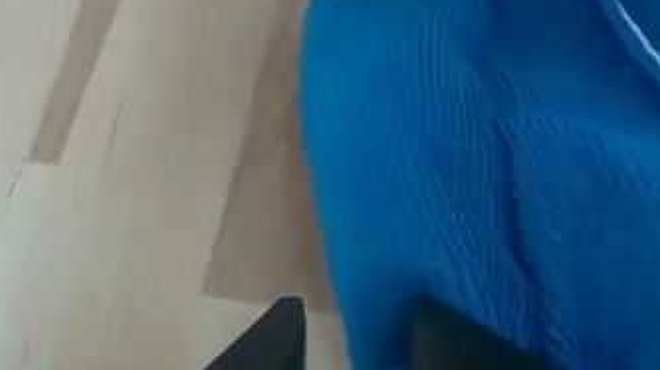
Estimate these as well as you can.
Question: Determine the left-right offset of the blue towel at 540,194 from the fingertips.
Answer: Just about 3.8 cm right.

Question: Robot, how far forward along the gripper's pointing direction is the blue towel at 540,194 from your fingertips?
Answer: 2.0 cm in the pointing direction.

